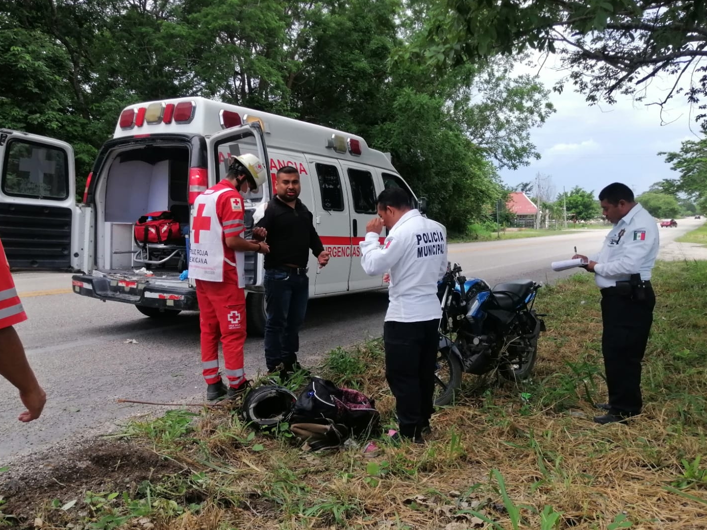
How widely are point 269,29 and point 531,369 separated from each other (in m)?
14.9

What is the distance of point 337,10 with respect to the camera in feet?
65.5

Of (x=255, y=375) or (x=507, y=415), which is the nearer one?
(x=507, y=415)

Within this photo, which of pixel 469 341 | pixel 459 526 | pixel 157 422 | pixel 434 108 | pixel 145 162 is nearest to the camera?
pixel 459 526

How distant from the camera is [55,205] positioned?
593 cm

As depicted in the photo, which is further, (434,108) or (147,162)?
(434,108)

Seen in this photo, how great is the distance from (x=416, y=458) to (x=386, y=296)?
638 centimetres

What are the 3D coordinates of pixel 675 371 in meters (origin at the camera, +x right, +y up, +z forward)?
(2.85, -0.95, 4.88)

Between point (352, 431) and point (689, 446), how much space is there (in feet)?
6.53

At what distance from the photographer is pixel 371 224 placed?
3.45 metres

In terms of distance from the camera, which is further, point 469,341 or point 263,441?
point 469,341

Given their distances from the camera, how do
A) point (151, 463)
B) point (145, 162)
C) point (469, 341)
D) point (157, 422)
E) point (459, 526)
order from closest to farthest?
1. point (459, 526)
2. point (151, 463)
3. point (157, 422)
4. point (469, 341)
5. point (145, 162)

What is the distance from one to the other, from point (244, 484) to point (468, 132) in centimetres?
2871

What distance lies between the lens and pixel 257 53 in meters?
17.4

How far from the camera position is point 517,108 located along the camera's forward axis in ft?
97.8

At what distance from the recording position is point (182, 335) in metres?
6.57

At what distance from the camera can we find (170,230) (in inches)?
280

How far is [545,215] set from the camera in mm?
74697

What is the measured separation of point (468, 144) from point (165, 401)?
24.1 metres

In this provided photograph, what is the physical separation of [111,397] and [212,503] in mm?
2146

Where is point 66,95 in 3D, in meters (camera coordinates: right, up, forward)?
(-7.88, 4.64, 14.74)

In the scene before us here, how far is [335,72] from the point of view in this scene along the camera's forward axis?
20.1 meters

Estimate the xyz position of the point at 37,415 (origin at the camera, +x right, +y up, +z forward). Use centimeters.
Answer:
(-104, -50, 176)
